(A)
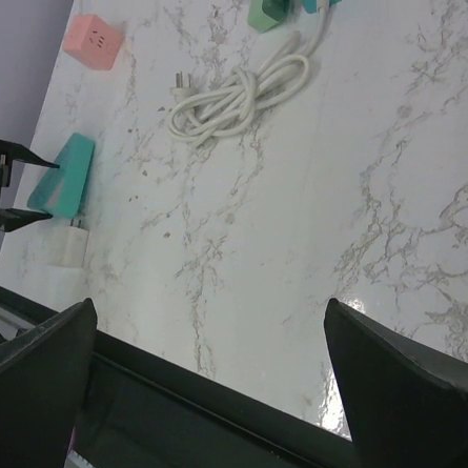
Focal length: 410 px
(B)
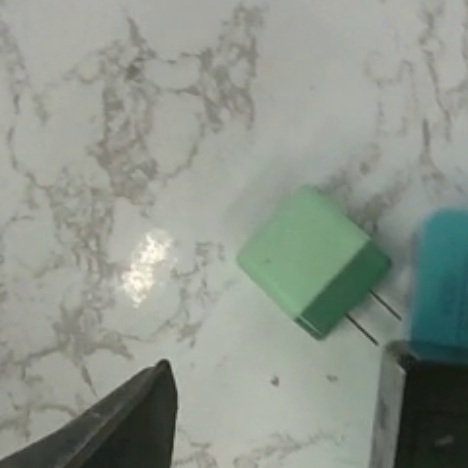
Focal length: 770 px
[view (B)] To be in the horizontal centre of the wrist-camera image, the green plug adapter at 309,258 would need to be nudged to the left.
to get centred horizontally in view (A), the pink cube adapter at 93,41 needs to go right.
